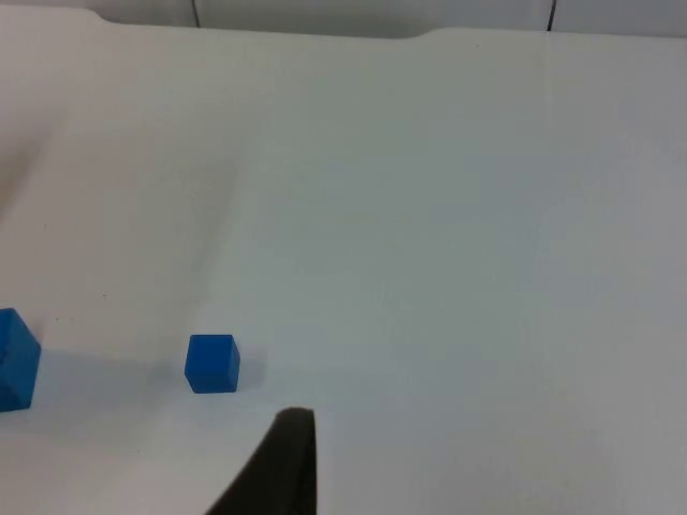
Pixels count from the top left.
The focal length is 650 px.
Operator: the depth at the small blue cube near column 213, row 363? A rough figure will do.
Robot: ~39 cm.
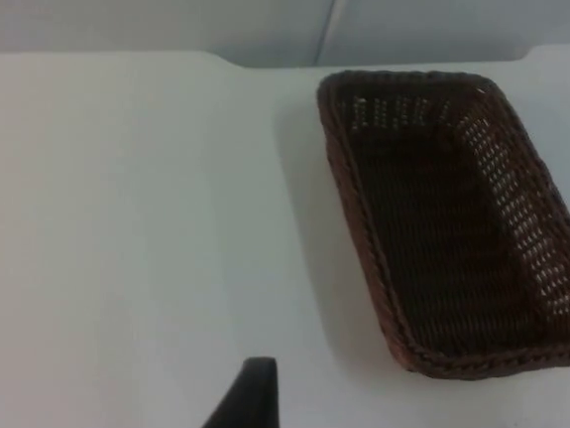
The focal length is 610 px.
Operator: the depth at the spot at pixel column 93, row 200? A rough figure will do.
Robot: ~52 cm.
